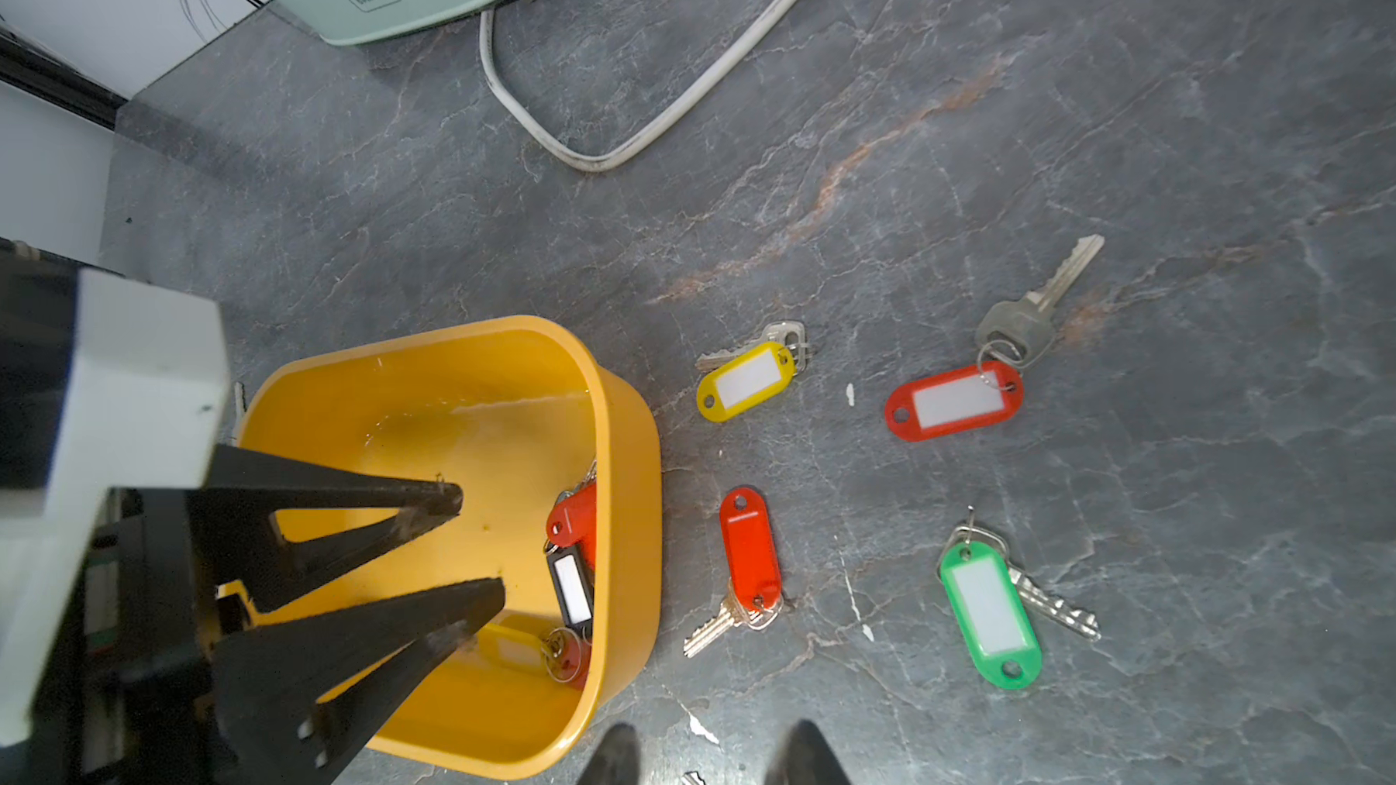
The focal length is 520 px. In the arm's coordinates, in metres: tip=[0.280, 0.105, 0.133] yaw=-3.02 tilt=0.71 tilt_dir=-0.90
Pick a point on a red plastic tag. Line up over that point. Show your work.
Red plastic tag: pixel (745, 509)
Going straight down, the gripper lands at: (846, 611)
Offset right in the image ≈ -0.043 m
Offset up in the image ≈ 0.037 m
Image right, in the arm's axes = (cos(yaw), sin(yaw)) = (cos(-3.02), sin(-3.02)) = (-0.993, -0.121)
Image up, in the arm's axes = (-sin(yaw), cos(yaw)) = (0.121, -0.993)
Move = offset right × image right + offset up × image up = -0.043 × (-0.993, -0.121) + 0.037 × (0.121, -0.993) = (0.047, -0.032) m
Goal = tip + move = (0.280, 0.105) + (0.047, -0.032) = (0.327, 0.073) m
Distance to move = √(0.047² + (-0.032)²) = 0.057 m
Lined up before moving (within 0.02 m)? 0.057 ≥ 0.02, so no
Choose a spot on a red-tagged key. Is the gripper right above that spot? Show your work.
Red-tagged key: pixel (967, 399)
Going straight down, the gripper lands at: (846, 611)
Offset right in the image ≈ 0.048 m
Offset up in the image ≈ 0.077 m
Image right, in the arm's axes = (cos(yaw), sin(yaw)) = (cos(-3.02), sin(-3.02)) = (-0.993, -0.121)
Image up, in the arm's axes = (-sin(yaw), cos(yaw)) = (0.121, -0.993)
Move = offset right × image right + offset up × image up = 0.048 × (-0.993, -0.121) + 0.077 × (0.121, -0.993) = (-0.038, -0.082) m
Goal = tip + move = (0.280, 0.105) + (-0.038, -0.082) = (0.242, 0.023) m
Distance to move = √((-0.038)² + (-0.082)²) = 0.090 m
Lined up (within 0.02 m)? 0.090 ≥ 0.02, so no
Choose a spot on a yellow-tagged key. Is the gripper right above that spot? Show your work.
Yellow-tagged key: pixel (755, 377)
Going straight down, the gripper lands at: (846, 611)
Offset right in the image ≈ -0.037 m
Offset up in the image ≈ 0.092 m
Image right, in the arm's axes = (cos(yaw), sin(yaw)) = (cos(-3.02), sin(-3.02)) = (-0.993, -0.121)
Image up, in the arm's axes = (-sin(yaw), cos(yaw)) = (0.121, -0.993)
Move = offset right × image right + offset up × image up = -0.037 × (-0.993, -0.121) + 0.092 × (0.121, -0.993) = (0.048, -0.087) m
Goal = tip + move = (0.280, 0.105) + (0.048, -0.087) = (0.328, 0.018) m
Distance to move = √(0.048² + (-0.087)²) = 0.099 m
Lined up (within 0.02 m)? 0.099 ≥ 0.02, so no
